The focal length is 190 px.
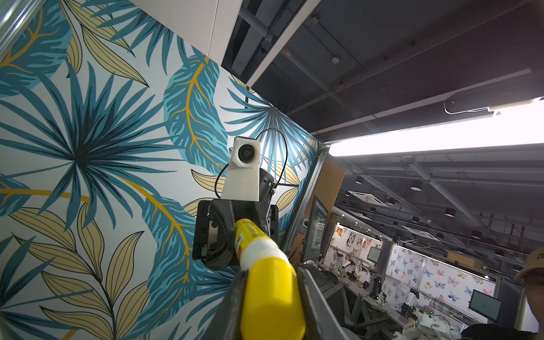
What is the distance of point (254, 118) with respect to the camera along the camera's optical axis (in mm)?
763

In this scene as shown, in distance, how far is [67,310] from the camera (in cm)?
55.4

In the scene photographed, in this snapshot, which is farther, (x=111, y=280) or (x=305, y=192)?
(x=305, y=192)

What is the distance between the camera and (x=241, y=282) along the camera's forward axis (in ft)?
0.274

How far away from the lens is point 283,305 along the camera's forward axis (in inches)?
2.95

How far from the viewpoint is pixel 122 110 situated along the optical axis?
59.3 cm

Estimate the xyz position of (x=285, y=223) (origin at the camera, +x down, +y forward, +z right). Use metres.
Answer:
(0.224, 0.844, 0.063)

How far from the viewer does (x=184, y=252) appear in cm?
67.8

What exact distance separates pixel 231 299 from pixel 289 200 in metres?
0.787

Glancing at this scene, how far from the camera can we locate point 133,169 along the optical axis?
1.994ft

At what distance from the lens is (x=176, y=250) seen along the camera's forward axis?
0.667 m

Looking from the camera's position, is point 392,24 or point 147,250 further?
point 392,24

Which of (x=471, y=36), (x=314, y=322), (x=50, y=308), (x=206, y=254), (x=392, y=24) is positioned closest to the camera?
(x=314, y=322)

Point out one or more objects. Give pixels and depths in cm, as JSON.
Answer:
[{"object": "glue stick", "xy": [258, 250], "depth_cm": 10.8}, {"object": "cap", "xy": [273, 294], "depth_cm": 7.8}]

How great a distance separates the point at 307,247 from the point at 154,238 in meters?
0.530

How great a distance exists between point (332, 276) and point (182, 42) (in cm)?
120.6

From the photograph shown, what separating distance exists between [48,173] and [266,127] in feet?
2.223

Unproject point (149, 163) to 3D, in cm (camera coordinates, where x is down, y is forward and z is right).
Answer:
(-1.8, 62.4, -39.9)
